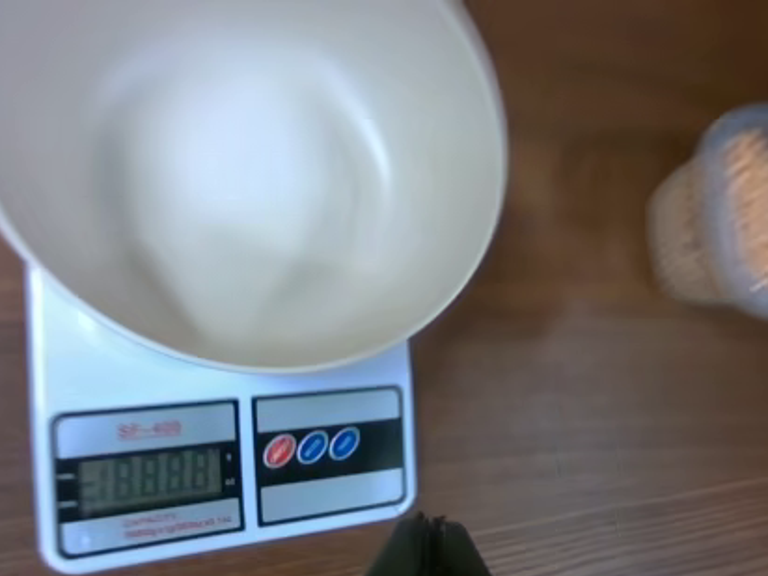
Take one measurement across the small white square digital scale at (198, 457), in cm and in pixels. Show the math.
Physical size ≈ 15.1 cm
Edges: (33, 422), (411, 406)
Size in pixels = sqrt((411 - 33)^2 + (422 - 406)^2) = 378 px
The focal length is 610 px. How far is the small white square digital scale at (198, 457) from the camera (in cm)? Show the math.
Distance from the camera = focal length * physical size / size in pixels = 610 * 15.1 / 378 = 24.4 cm
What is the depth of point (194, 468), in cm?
24.6
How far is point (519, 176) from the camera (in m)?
0.354
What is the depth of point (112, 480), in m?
0.233
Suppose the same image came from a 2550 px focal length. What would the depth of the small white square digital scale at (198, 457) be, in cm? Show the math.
Distance from the camera = focal length * physical size / size in pixels = 2550 * 15.1 / 378 = 101.9 cm
